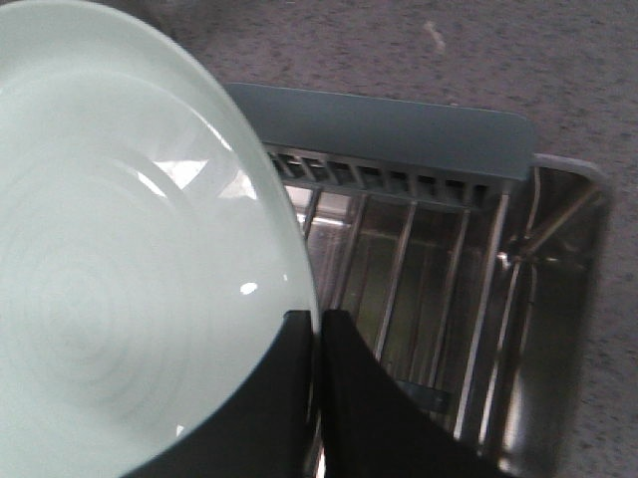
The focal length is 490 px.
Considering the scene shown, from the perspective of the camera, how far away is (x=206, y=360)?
0.469 feet

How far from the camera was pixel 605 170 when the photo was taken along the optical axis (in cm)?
24.6

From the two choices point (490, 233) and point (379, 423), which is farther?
point (490, 233)

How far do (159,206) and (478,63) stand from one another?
8.13 inches

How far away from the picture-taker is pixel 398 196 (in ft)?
1.014

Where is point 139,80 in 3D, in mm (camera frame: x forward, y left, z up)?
(146, 56, 46)

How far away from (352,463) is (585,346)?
0.207 metres

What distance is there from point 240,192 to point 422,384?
19.9 centimetres

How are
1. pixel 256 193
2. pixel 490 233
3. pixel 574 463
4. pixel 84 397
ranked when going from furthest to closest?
pixel 490 233 → pixel 574 463 → pixel 84 397 → pixel 256 193

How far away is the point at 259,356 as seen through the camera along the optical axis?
0.448ft

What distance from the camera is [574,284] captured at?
24.6cm

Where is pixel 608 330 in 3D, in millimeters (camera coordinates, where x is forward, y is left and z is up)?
(228, -131, -46)

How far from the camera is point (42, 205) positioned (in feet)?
0.525

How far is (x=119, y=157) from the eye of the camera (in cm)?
15.3

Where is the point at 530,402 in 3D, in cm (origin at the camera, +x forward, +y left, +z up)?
(24.8, -10.3, -8.6)

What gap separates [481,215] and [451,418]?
11.8 cm

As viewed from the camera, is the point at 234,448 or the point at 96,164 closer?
the point at 234,448

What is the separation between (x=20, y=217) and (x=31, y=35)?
0.059 metres

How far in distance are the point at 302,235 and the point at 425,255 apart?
0.646 ft

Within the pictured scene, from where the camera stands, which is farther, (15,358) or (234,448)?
(15,358)

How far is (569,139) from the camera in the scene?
10.00 inches

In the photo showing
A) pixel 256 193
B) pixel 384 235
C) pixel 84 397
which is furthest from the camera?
pixel 384 235

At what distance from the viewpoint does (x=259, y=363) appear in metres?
0.089
